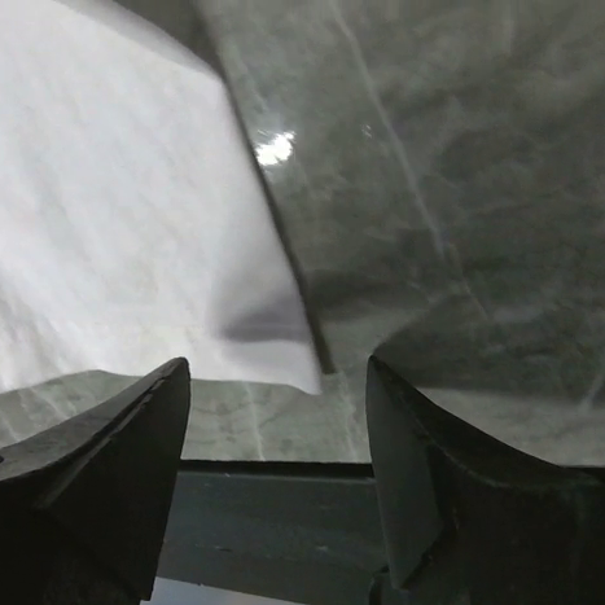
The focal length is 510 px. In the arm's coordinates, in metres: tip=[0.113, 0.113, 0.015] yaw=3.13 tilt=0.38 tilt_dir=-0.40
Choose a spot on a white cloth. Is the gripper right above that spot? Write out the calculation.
White cloth: at (69, 213)
Going straight down, the gripper lands at: (287, 349)
Gap right in the picture ≈ -0.068 m
Gap up in the picture ≈ 0.034 m
Picture right, in the arm's axes = (cos(yaw), sin(yaw)) = (cos(3.13), sin(3.13)) = (-1.000, 0.012)
Picture up, in the arm's axes = (-sin(yaw), cos(yaw)) = (-0.012, -1.000)
Move = gap right × picture right + gap up × picture up = -0.068 × (-1.000, 0.012) + 0.034 × (-0.012, -1.000) = (0.068, -0.035) m
Goal = tip + move = (0.113, 0.113) + (0.068, -0.035) = (0.181, 0.078) m
Distance to move = √(0.068² + (-0.035)²) = 0.076 m
Lined up (within 0.02 m)? 0.076 ≥ 0.02, so no
